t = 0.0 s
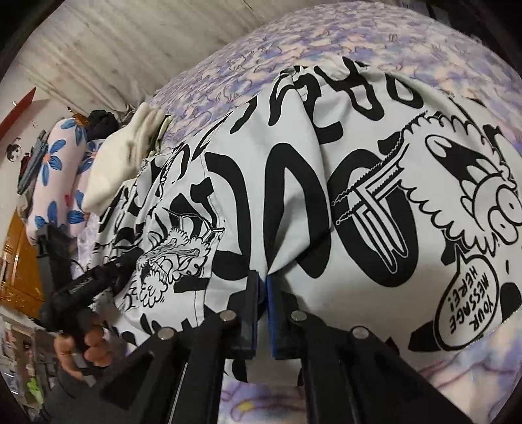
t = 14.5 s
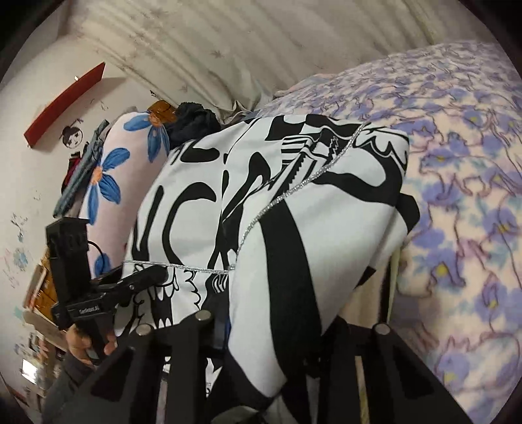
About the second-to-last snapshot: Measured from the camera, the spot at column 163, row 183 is 21.8 cm away.
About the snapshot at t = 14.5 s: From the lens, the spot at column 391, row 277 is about 16.3 cm away.
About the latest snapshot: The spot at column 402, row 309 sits 14.9 cm from the camera.
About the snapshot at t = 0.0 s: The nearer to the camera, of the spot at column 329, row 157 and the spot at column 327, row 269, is the spot at column 327, row 269.
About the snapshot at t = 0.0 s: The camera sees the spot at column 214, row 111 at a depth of 34.6 cm.
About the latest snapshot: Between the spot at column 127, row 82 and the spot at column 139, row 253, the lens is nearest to the spot at column 139, row 253.
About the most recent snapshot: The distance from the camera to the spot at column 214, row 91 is 87.8 cm.
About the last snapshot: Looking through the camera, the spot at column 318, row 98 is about 52.7 cm away.
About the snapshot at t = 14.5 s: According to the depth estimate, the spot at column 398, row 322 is 14.5 cm from the camera.
